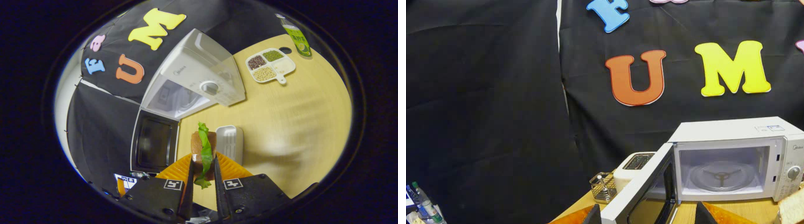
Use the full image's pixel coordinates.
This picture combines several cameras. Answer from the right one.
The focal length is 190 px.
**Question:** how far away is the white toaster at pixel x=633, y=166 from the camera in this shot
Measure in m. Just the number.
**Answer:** 0.566

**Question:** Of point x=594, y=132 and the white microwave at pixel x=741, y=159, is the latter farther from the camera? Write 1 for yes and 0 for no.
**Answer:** 0

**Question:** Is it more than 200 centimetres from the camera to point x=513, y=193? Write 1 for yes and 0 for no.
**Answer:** 0

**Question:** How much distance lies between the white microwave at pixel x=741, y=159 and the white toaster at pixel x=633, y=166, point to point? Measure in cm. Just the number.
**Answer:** 42.0

